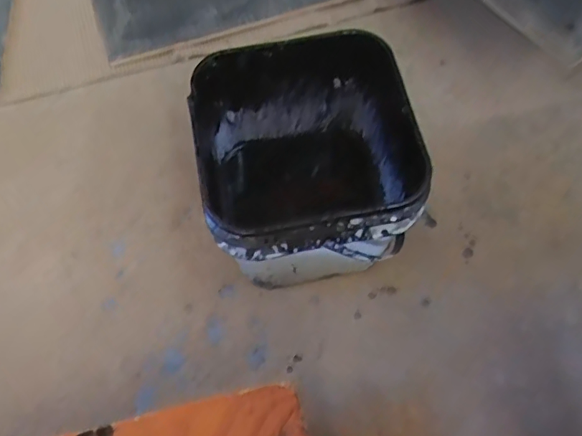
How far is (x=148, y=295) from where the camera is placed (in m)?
0.621

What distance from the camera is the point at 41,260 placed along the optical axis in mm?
637

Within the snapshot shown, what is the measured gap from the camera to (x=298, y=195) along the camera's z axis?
65.0 cm

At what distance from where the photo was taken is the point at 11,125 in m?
0.698

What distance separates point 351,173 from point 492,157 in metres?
0.201

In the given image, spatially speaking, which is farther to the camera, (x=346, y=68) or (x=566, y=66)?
(x=566, y=66)

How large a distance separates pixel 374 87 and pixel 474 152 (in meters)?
0.244

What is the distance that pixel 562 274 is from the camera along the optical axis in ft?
2.124

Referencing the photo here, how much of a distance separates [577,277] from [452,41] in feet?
1.168

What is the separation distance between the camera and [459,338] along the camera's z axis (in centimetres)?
60.1

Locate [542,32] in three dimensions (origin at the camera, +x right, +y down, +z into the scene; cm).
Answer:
(29.9, -22.0, 62.7)

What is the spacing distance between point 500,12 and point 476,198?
238 millimetres

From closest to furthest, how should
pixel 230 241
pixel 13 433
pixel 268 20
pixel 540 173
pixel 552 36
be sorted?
1. pixel 230 241
2. pixel 13 433
3. pixel 552 36
4. pixel 540 173
5. pixel 268 20

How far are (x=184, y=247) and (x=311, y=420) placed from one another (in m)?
0.247

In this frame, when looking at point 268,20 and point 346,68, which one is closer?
point 346,68

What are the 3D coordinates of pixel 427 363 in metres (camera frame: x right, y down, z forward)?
(0.151, 0.162, 0.585)

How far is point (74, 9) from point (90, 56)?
9.7 centimetres

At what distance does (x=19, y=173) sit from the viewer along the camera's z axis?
0.670 metres

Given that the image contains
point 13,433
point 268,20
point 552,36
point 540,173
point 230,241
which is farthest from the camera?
point 268,20

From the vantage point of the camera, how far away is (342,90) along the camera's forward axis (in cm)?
59.2

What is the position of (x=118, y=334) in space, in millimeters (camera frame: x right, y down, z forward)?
(-200, 135, 607)

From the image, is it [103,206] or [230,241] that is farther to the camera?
[103,206]

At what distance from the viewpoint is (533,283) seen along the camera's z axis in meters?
0.636
